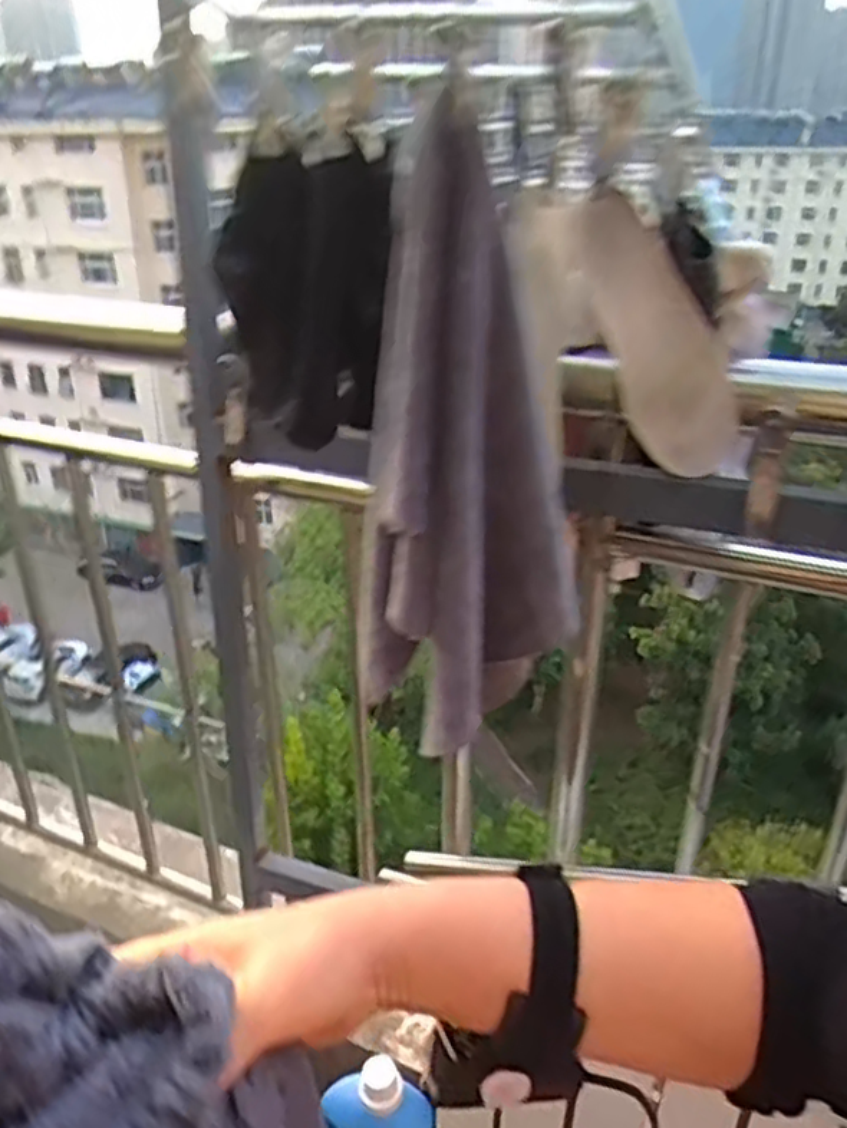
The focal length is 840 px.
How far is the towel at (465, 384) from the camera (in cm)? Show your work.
Edge pixels: (445, 88), (441, 758)
True size ≈ 42.7 cm
Size in the image = √((445 - 441)² + (758 - 88)²) = 670 px
Distance from the camera = focal length · true size / size in the image = 840 · 42.7 / 670 = 53.5 cm
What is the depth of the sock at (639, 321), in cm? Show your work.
Edge pixels: (607, 188), (662, 470)
True size ≈ 23.4 cm
Size in the image = √((662 - 607)² + (470 - 188)²) = 287 px
Distance from the camera = focal length · true size / size in the image = 840 · 23.4 / 287 = 68.5 cm
